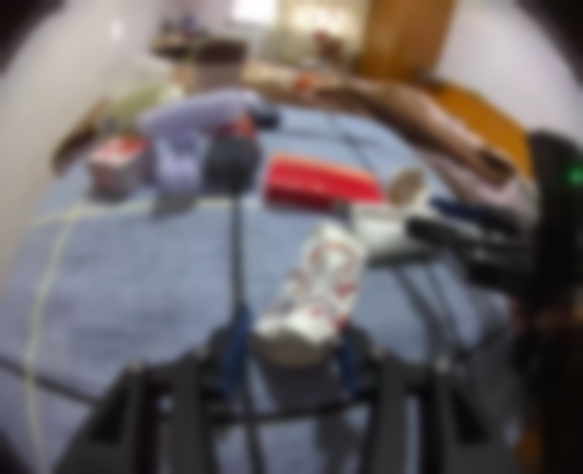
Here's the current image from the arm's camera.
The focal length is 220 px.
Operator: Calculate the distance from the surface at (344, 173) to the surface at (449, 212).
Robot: around 11.1 centimetres
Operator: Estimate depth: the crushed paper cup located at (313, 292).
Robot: around 9.7 centimetres
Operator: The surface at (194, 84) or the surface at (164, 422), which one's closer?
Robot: the surface at (164, 422)
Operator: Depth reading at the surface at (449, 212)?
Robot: around 17.4 centimetres
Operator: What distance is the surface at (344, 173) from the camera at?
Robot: around 20.2 centimetres
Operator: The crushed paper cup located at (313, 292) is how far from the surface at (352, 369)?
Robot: around 3.8 centimetres
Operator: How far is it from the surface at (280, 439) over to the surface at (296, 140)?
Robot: around 30.4 centimetres
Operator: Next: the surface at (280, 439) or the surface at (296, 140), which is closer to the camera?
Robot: the surface at (280, 439)
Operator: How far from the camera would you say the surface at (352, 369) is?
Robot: around 7.1 centimetres
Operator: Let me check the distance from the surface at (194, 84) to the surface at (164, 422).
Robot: around 37.6 centimetres
